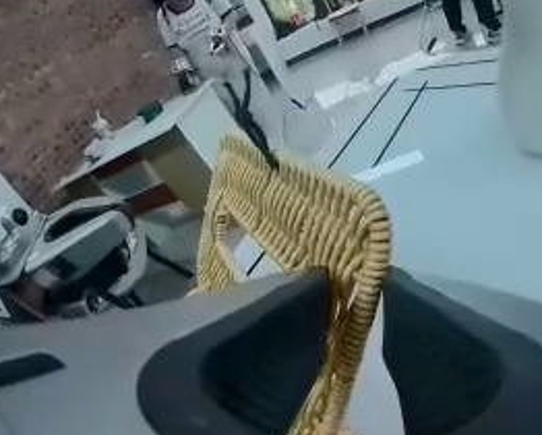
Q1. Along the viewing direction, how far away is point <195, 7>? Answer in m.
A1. 1.79

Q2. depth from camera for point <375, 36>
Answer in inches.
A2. 123

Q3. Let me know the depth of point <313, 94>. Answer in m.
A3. 2.87

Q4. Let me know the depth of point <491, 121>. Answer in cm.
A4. 32

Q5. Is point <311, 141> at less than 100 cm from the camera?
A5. no

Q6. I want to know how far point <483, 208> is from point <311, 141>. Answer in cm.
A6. 209

